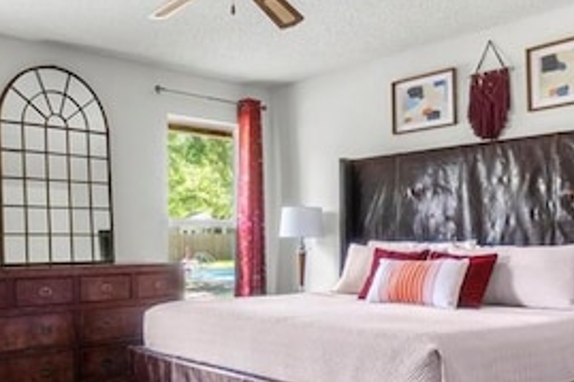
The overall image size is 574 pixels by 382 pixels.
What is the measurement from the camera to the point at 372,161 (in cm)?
510

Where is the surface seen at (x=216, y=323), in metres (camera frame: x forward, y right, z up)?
(3.19, -0.38, -0.70)

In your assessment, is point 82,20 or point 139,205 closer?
point 82,20

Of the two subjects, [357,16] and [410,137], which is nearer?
[357,16]

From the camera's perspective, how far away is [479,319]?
3075 millimetres

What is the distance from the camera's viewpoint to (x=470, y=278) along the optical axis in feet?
12.2

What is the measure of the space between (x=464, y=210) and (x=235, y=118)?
2291 mm

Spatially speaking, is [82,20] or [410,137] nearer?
[82,20]

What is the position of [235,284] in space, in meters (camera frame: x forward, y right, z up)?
(5.77, -0.50, -0.89)

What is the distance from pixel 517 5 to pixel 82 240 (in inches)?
131

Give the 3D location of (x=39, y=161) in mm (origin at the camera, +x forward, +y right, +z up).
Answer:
(4396, -1819, 215)

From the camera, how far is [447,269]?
370 centimetres

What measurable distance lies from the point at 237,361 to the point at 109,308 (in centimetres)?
156

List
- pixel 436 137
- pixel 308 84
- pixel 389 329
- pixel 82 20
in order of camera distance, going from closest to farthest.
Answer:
pixel 389 329
pixel 82 20
pixel 436 137
pixel 308 84

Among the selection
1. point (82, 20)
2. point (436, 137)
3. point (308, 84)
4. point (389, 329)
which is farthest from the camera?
point (308, 84)

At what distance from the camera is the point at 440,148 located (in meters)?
4.76

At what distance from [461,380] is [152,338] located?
190 centimetres

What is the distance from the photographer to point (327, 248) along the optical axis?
18.2 feet

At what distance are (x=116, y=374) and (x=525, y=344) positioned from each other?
2.71m

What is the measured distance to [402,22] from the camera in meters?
4.43

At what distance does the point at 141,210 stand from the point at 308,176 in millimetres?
1588

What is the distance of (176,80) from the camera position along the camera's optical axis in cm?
539

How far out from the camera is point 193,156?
18.6 feet
